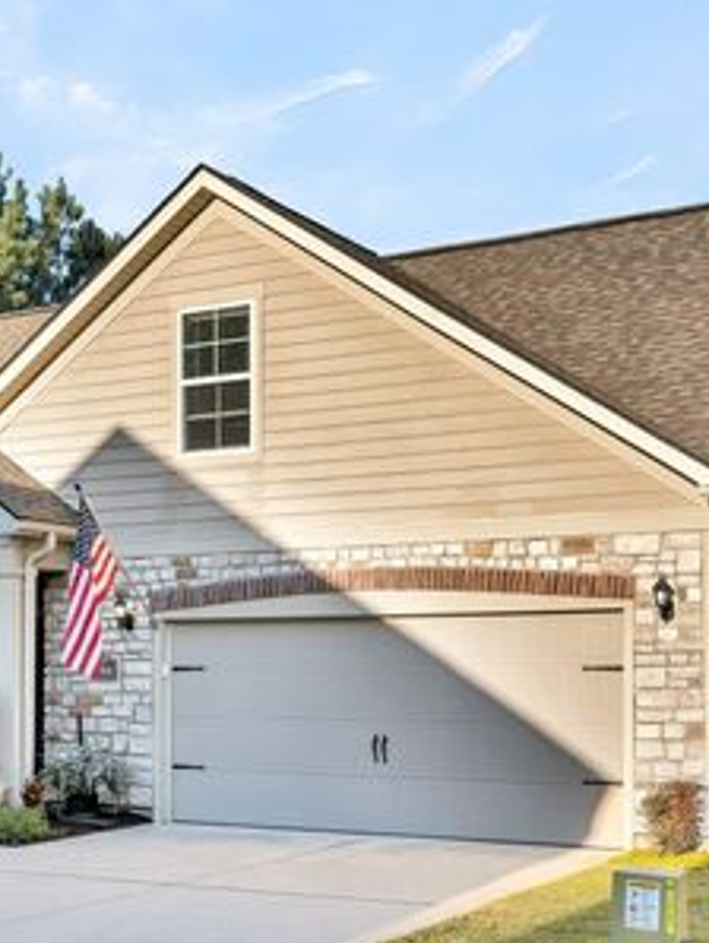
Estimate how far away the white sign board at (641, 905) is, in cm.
760.9
